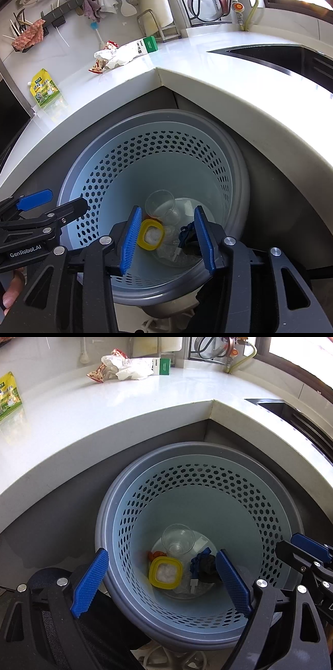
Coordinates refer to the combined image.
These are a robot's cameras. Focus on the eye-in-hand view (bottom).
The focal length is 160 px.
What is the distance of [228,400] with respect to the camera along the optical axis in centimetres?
20.7

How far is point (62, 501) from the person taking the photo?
15.1 centimetres

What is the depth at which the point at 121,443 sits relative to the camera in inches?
6.20

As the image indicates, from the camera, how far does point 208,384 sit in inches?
10.59

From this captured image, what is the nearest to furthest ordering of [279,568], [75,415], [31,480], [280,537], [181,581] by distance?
[31,480], [75,415], [279,568], [280,537], [181,581]

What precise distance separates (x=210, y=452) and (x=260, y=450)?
8.0 cm

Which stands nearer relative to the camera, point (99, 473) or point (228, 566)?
point (228, 566)

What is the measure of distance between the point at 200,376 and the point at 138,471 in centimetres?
38.5

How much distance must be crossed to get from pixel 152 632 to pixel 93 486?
0.553 ft

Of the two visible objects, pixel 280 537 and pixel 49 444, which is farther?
pixel 280 537

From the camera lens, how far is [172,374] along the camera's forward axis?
311 millimetres

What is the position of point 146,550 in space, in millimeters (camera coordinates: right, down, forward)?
(-47, 110, 353)

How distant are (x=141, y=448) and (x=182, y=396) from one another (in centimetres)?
10.2

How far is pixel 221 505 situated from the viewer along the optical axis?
0.31 metres

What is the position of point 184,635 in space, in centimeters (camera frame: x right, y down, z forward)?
(1.7, 11.5, 10.2)

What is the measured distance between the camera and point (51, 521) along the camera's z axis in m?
0.15

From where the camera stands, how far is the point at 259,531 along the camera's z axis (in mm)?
246
